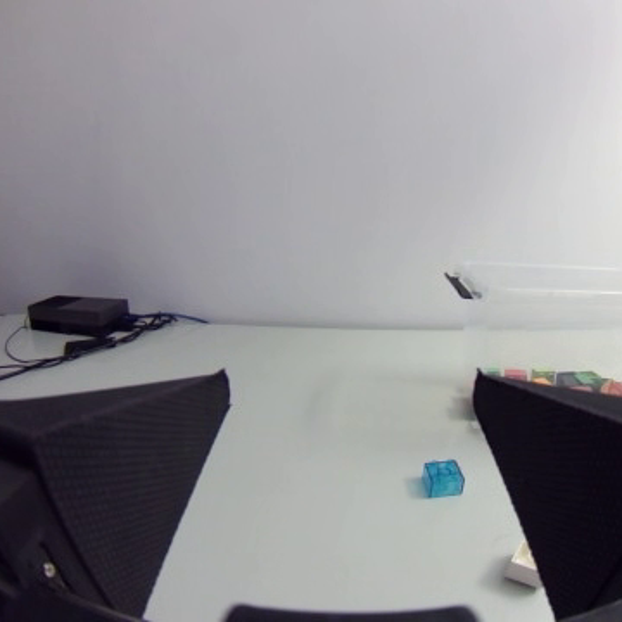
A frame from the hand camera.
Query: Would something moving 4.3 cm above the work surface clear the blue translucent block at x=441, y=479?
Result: Yes.
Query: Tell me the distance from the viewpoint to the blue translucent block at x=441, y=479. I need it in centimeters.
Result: Looks like 31.1 cm.
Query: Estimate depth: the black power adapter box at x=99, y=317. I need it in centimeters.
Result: Roughly 67.1 cm from the viewpoint.
